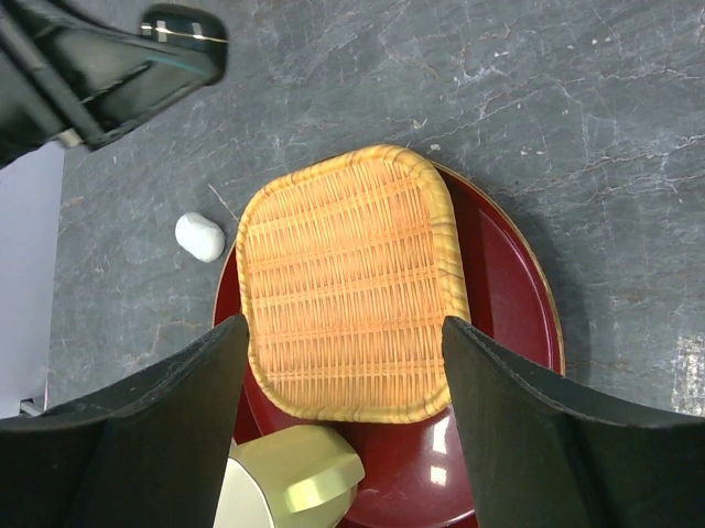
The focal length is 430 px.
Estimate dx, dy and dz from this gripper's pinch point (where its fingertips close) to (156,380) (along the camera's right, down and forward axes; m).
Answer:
(-0.039, 0.004, -0.059)

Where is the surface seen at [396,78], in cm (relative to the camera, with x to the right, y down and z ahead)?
(3.7, -15.0, 34.4)

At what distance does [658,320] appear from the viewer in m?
0.24

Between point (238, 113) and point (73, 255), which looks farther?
point (73, 255)

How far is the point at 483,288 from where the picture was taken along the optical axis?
29.2cm

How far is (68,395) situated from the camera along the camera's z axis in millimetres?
608

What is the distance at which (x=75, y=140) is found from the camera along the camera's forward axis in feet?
0.83

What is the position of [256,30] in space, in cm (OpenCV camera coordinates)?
(-9.6, -23.9, 43.4)

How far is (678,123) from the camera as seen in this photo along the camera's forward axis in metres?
0.24

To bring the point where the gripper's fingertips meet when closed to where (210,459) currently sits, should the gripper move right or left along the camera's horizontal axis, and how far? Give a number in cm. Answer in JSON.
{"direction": "left", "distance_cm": 3.3}

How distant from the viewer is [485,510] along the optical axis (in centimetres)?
10.2

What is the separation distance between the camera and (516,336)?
0.914ft

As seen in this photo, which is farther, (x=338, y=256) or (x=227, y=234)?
(x=227, y=234)

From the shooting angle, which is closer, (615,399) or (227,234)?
(615,399)

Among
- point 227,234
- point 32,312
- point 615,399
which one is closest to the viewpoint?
point 615,399

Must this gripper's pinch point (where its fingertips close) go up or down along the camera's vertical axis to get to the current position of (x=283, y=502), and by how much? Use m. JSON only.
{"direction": "down", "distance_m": 0.117}

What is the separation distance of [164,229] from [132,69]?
0.27m

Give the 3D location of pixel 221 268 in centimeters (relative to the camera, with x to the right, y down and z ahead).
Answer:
(-13.3, 0.4, 44.4)

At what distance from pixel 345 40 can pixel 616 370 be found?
32.9cm

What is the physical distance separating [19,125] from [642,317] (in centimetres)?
38.9

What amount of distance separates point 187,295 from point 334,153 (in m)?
0.23

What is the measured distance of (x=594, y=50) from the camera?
26.8 centimetres

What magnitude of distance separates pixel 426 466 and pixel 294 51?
0.38 metres

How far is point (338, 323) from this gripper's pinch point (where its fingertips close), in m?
0.20

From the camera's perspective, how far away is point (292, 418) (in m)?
0.38

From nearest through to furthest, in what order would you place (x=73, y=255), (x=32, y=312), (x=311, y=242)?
(x=311, y=242)
(x=73, y=255)
(x=32, y=312)

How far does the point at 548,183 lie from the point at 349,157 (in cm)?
13.8
